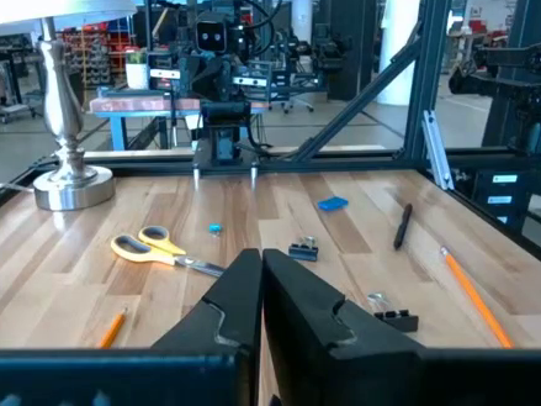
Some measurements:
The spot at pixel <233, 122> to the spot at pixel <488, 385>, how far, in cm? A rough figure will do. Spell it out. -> seventy centimetres
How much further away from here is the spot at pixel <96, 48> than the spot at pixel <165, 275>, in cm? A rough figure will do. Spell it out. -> four hundred eighty-six centimetres
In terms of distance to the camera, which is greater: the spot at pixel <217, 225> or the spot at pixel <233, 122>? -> the spot at pixel <233, 122>
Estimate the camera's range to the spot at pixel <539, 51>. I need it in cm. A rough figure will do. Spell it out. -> seventy-two centimetres
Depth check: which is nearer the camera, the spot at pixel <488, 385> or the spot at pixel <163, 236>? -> the spot at pixel <488, 385>
